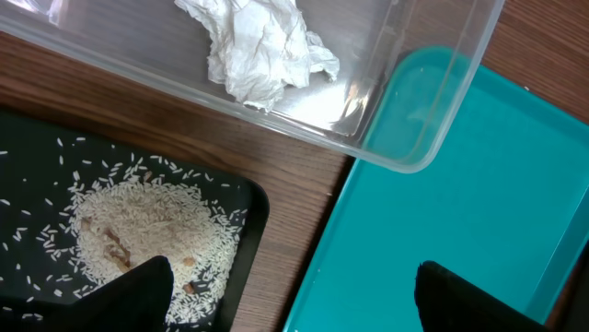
What distance is the black tray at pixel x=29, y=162 from the robot's fingertips?
(A) 0.104 meters
(B) 0.068 meters
(C) 0.244 meters
(D) 0.159 meters

C

Along the tool's pointing axis, how far past the tip is the white napkin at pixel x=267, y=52?
(A) 0.155 meters
(B) 0.440 meters
(C) 0.262 meters

A

Give me the in-plane correction for aiming the gripper at the white napkin.
(A) left by 0.019 meters, down by 0.052 meters
(B) left by 0.019 meters, up by 0.052 meters

B

